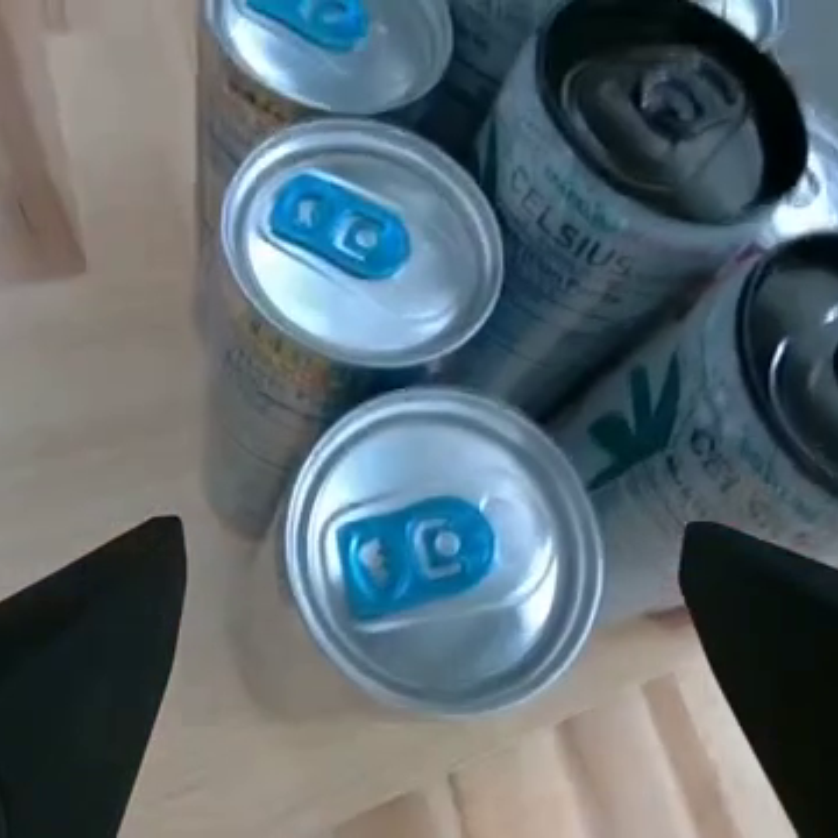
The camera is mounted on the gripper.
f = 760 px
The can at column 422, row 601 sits 11.5 centimeters from the camera.
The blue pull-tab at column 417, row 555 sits 11.8 centimeters from the camera.
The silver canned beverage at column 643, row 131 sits 13.3 centimeters from the camera.
